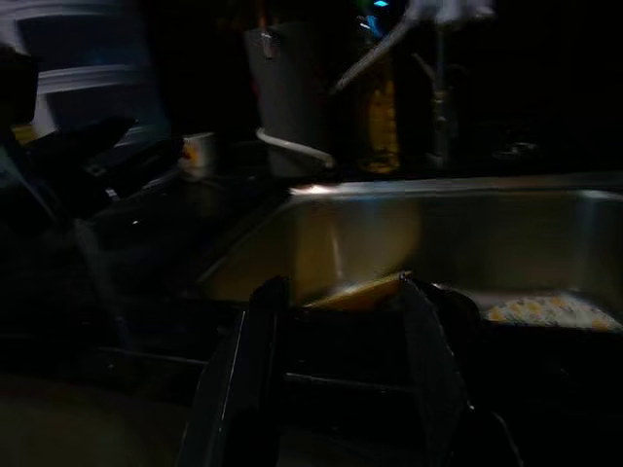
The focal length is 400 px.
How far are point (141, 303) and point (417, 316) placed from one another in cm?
28.8

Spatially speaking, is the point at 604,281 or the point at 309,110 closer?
the point at 604,281

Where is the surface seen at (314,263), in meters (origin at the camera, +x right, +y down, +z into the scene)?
(0.008, 0.060, 0.666)

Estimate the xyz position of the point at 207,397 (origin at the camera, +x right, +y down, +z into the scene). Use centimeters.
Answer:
(-1.8, 3.0, 6.9)

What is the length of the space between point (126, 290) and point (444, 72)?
525 mm

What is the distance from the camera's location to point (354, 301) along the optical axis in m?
0.520

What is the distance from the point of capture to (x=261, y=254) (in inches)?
22.17

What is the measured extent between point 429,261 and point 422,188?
0.121 metres

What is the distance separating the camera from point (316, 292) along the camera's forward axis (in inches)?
26.80

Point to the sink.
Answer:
[467,224]

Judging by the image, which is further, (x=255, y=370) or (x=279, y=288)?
(x=279, y=288)

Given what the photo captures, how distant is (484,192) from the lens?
57.9 centimetres

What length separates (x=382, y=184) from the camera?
632mm

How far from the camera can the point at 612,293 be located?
0.507 m

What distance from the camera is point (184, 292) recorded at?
390 millimetres

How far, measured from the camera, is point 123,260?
431 millimetres

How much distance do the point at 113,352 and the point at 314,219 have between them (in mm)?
414
